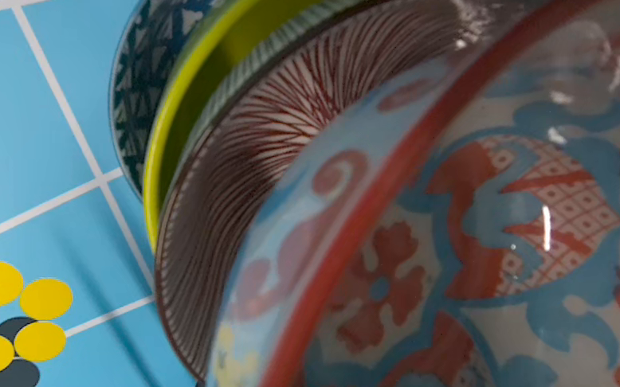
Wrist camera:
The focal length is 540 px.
depth of the spot at pixel (49,339)
Give it in mm. Return JSON.
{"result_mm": 369}
Estimate the distance between the camera and the spot at pixel (141,265). Give it in mm. Return JSON.
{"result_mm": 374}
farther from camera: the spot at pixel (35,241) or the spot at pixel (251,15)? Return JSON.
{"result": "spot at pixel (35,241)"}
I'd like the distance from the camera to the spot at pixel (79,244). Give it in mm. Return JSON.
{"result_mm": 347}
